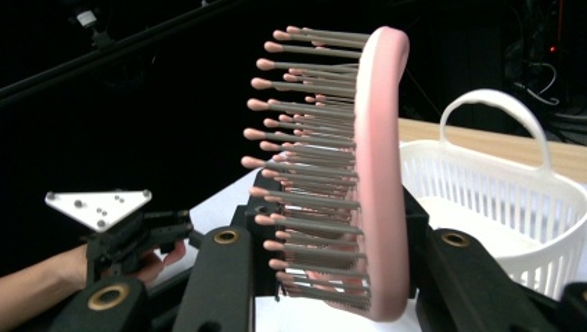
Say the depth of the basket at pixel (511,201).
Answer:
9.9 inches.
How far does the surface at (43,78) lie from the point of view of this shot?
Answer:
33.8 inches.
what depth is the surface at (168,170) at
Answer:
42.5 inches.
